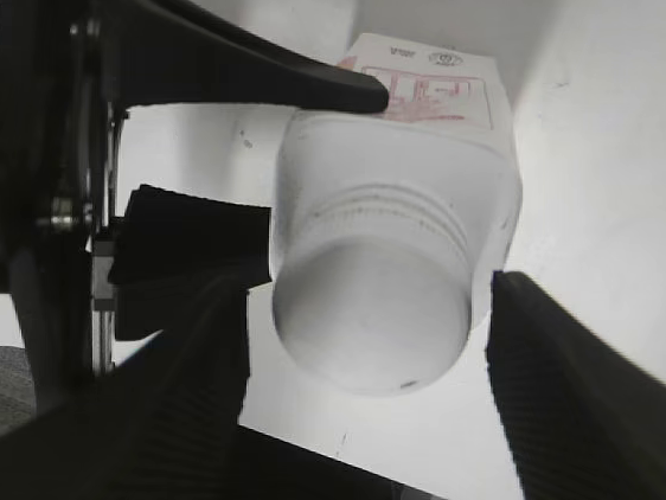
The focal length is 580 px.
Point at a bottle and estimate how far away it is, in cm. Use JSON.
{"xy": [397, 209], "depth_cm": 11.4}
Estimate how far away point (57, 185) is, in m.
0.13
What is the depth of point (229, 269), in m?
0.16
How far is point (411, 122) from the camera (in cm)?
13.0
